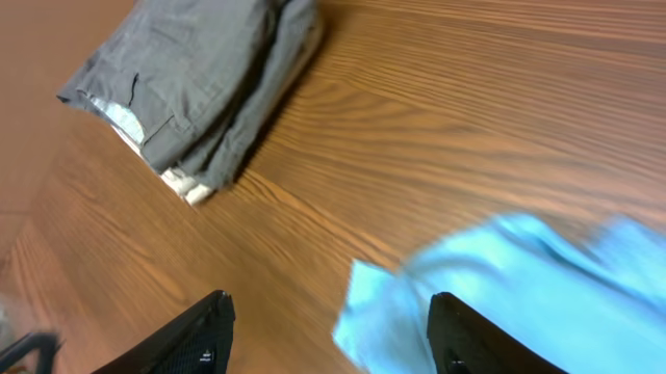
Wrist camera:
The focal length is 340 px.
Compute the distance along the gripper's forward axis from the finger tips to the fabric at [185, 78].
27.8 cm
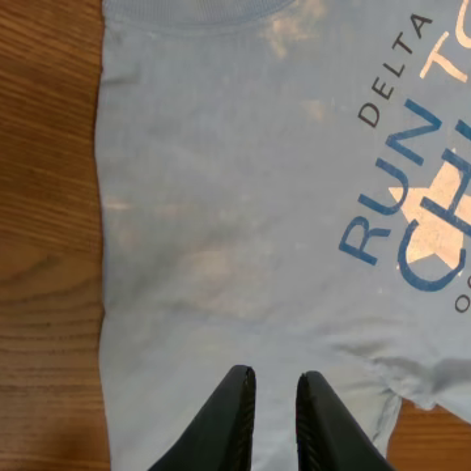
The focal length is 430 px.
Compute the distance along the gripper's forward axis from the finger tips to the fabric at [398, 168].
19.8 cm
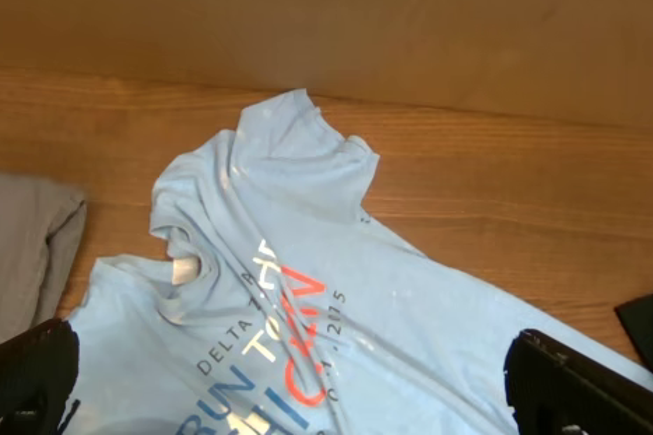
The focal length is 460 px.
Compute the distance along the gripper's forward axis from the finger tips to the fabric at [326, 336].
30.1 cm
